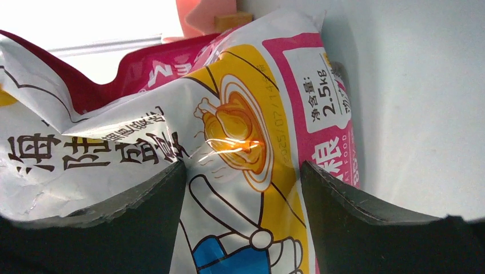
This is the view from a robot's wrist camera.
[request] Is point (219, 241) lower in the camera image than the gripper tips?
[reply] yes
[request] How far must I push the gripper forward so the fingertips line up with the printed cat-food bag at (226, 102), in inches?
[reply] around 0.9 in
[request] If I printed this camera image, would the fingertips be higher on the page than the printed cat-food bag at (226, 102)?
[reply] no
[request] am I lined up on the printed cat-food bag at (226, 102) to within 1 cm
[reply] no
